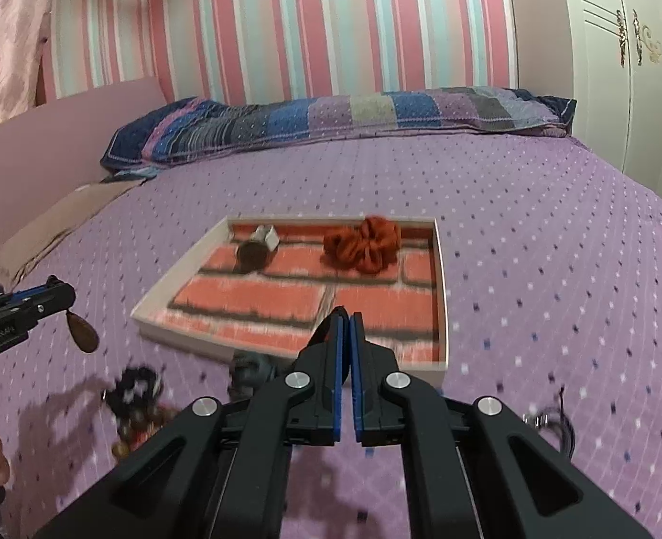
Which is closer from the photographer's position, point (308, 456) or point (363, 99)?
point (308, 456)

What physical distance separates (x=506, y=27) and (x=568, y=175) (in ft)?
4.33

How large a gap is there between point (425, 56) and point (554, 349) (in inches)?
65.68

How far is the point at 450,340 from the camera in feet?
0.85

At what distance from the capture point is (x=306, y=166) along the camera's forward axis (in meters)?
0.76

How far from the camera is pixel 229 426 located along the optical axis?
0.07 m

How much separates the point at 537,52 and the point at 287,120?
4.352 ft

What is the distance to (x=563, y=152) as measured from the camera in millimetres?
724

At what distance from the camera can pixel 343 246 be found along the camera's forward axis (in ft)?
1.16

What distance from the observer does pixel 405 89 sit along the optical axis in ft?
4.61

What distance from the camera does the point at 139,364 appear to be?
266 mm

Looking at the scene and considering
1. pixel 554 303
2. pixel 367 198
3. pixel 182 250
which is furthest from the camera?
pixel 367 198

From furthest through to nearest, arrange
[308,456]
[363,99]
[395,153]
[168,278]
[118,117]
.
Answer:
[118,117], [363,99], [395,153], [168,278], [308,456]

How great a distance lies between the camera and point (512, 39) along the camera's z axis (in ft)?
3.50

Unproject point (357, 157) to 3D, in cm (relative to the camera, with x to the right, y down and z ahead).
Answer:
(7.2, -31.0, 78.0)

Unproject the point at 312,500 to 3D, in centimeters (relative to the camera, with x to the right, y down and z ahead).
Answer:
(-1.4, 15.7, 15.4)

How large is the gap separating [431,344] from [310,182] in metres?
0.49

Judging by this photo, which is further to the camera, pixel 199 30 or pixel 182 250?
pixel 199 30

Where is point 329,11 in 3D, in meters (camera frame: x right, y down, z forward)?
(-0.023, -1.423, 1.178)

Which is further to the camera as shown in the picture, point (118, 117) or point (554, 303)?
point (118, 117)

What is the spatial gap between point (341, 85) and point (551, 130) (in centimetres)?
114.5

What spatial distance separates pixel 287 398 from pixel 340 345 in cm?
3.3

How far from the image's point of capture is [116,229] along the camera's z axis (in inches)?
24.20
